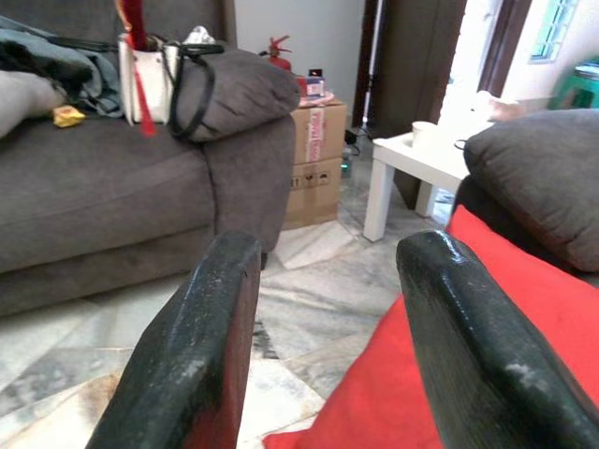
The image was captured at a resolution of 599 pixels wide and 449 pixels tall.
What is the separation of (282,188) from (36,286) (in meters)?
0.601

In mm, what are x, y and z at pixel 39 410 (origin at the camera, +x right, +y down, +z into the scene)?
(-513, 367, 750)

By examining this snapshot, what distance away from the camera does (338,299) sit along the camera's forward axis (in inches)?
40.90

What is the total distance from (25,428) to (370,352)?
0.666m

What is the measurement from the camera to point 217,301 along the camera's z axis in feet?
0.215

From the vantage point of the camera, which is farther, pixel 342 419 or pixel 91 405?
pixel 91 405

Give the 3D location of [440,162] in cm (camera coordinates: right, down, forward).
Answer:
(36.8, -16.2, 99.8)

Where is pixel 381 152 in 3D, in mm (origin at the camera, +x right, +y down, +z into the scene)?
(236, -207, 1106)

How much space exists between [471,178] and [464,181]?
0.025 metres

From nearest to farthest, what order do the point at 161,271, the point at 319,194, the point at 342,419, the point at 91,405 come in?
the point at 342,419 < the point at 91,405 < the point at 161,271 < the point at 319,194

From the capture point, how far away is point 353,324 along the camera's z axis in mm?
972

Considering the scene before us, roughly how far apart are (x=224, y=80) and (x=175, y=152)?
0.622 feet

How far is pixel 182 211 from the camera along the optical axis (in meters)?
0.870

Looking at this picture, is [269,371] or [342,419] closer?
[342,419]

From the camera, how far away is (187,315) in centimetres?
6.3

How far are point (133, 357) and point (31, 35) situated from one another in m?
1.102

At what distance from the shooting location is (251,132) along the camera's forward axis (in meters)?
0.871

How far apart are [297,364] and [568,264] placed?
22.80 inches

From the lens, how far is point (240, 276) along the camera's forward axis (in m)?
0.074

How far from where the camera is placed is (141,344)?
0.061 m

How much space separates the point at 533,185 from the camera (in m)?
0.534

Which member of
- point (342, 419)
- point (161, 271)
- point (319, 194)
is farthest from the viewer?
point (319, 194)
